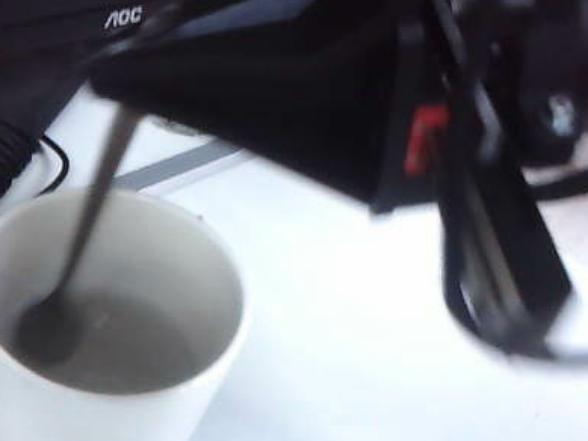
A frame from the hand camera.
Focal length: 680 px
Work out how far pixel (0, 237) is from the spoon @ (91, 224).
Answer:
3.1 centimetres.
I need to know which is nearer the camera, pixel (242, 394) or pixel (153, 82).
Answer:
Pixel (153, 82).
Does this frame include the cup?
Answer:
Yes.
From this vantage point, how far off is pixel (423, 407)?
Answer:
36.3 centimetres.
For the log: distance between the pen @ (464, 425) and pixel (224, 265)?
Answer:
Pen not found.
